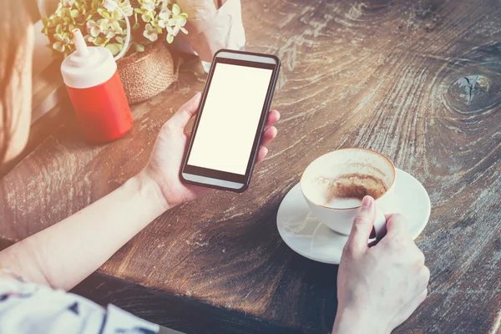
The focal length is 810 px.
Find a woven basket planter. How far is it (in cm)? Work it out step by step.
Location: (147, 73)
Opposite edges: (125, 92), (169, 53)
Size in pixels = sqrt((169 - 125)**2 + (92 - 53)**2) = 59 px
Actual size ~ 7.8 cm
Depth = focal length * actual size / size in pixels = 810 * 7.8 / 59 = 107.1 cm
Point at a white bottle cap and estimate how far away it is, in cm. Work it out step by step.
Location: (87, 64)
Opposite edges: (61, 66), (116, 63)
Size in pixels = sqrt((116 - 61)**2 + (66 - 63)**2) = 55 px
Actual size ~ 6.6 cm
Depth = focal length * actual size / size in pixels = 810 * 6.6 / 55 = 97.2 cm
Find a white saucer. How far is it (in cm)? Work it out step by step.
Location: (335, 242)
Opposite edges: (280, 234), (428, 200)
Size in pixels = sqrt((428 - 280)**2 + (234 - 200)**2) = 152 px
Actual size ~ 15.8 cm
Depth = focal length * actual size / size in pixels = 810 * 15.8 / 152 = 84.2 cm
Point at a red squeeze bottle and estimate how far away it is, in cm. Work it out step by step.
Location: (96, 92)
Opposite edges: (74, 29), (113, 139)
Size in pixels = sqrt((113 - 74)**2 + (139 - 29)**2) = 117 px
Actual size ~ 14.3 cm
Depth = focal length * actual size / size in pixels = 810 * 14.3 / 117 = 99.0 cm
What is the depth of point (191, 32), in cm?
108.5
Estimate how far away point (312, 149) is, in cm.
96.2
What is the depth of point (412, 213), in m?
0.825
